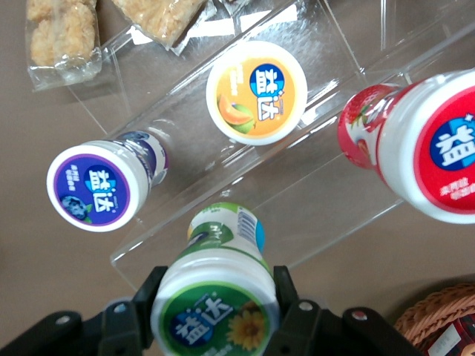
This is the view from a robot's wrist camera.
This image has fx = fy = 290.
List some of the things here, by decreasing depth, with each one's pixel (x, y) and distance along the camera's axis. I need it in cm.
brown wicker basket: [419, 322], 32.7 cm
wrapped snack: [62, 42], 26.1 cm
wrapped snack: [165, 21], 25.2 cm
clear plastic tray: [306, 196], 19.5 cm

